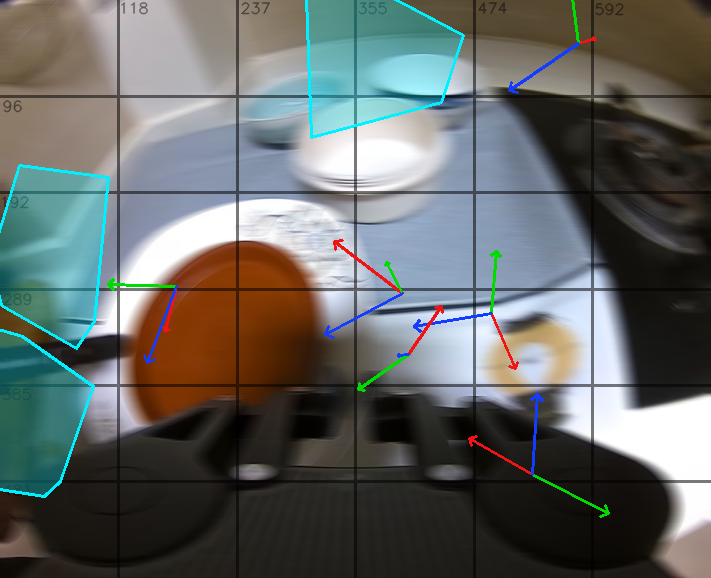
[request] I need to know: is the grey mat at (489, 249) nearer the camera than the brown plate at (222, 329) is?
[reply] no
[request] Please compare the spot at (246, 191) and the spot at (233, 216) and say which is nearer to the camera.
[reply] the spot at (233, 216)
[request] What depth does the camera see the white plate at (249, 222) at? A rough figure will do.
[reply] 8 inches
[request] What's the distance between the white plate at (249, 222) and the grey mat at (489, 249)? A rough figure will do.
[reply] 7 inches
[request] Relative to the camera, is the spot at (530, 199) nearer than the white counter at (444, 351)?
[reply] no
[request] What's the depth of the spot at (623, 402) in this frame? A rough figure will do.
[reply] 5 inches
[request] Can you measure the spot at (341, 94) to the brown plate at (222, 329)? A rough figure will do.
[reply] 10 inches
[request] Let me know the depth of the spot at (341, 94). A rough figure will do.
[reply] 11 inches
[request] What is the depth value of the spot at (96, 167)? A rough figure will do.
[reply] 13 inches
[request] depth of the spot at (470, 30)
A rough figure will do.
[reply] 14 inches
